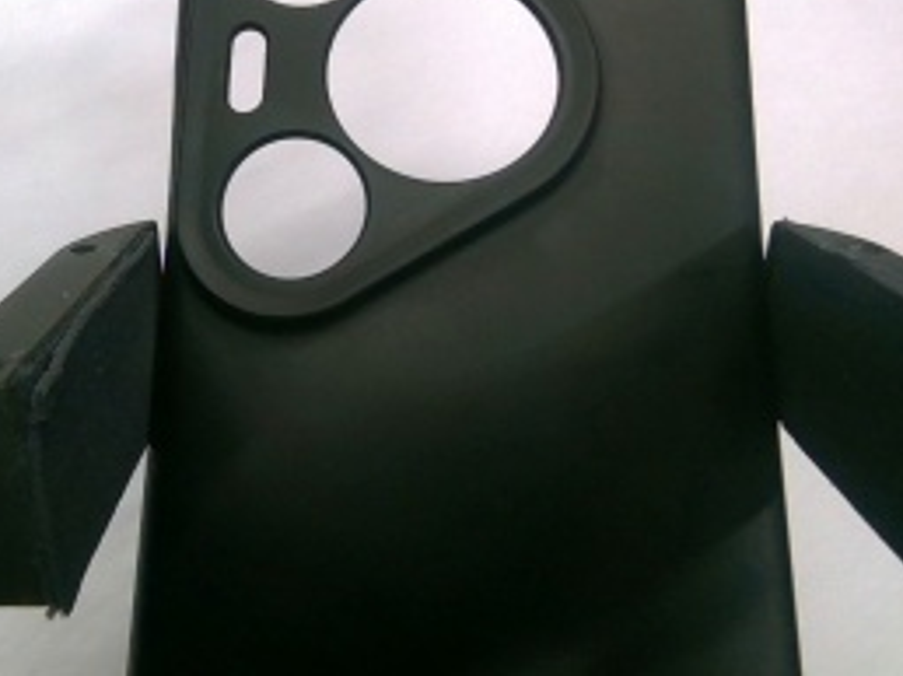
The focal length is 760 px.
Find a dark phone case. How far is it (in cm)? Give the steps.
Location: (467, 492)
Endpoints: (169, 264), (761, 264)
Size in the image = 761 - 169 = 592 px
Physical size ~ 7.2 cm
Depth = focal length * physical size / size in the image = 760 * 7.2 / 592 = 9.2 cm
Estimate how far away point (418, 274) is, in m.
0.091
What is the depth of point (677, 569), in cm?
8.3
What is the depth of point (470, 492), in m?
0.086
